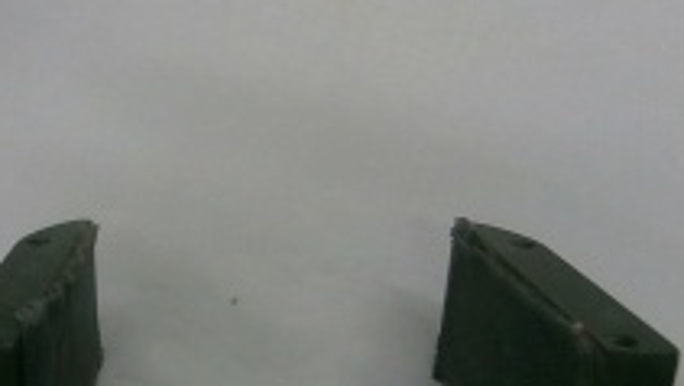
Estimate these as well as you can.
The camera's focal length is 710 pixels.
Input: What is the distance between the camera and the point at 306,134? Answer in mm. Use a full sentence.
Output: The distance from the camera to the point at 306,134 is 132 mm.
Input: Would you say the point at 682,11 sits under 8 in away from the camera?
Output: yes
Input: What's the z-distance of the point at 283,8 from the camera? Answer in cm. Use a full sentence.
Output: Seen from the camera, the point at 283,8 lies at a depth of 14.9 cm.
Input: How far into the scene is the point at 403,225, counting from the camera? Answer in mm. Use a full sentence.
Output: The range from the camera to the point at 403,225 is 124 mm.
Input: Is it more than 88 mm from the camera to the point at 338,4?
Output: yes
